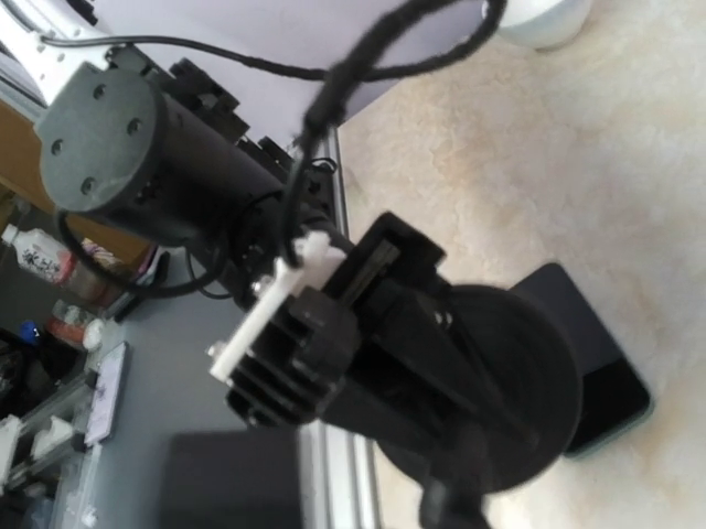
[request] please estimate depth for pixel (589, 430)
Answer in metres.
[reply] 0.326
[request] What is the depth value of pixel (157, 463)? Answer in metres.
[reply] 0.632
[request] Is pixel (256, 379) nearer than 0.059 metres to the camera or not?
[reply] No
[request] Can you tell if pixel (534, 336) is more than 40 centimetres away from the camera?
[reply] No
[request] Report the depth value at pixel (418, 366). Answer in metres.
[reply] 0.208
